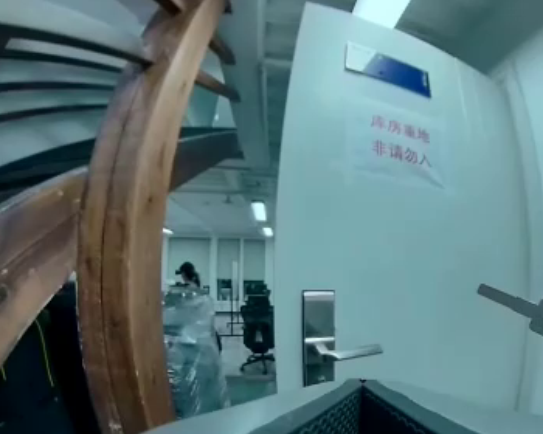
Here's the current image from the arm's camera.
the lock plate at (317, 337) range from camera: 43.5 centimeters
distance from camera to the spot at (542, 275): 40.9 centimeters
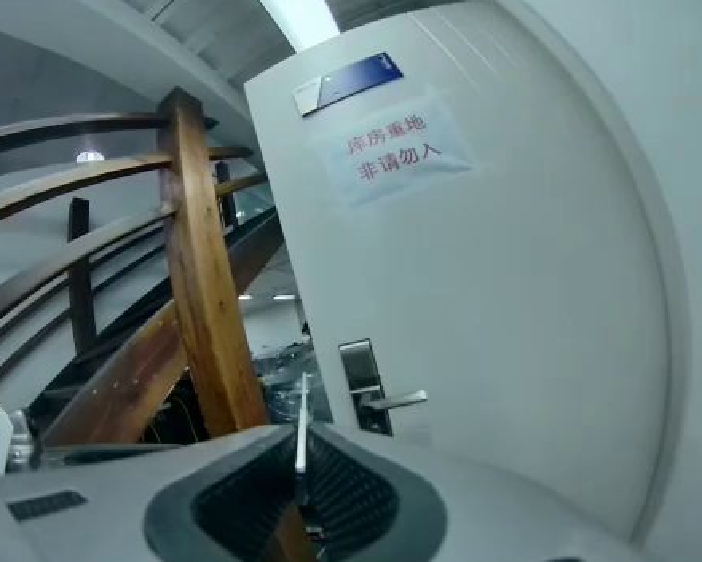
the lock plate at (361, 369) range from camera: 49.3 centimeters
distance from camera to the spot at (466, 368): 45.7 centimeters
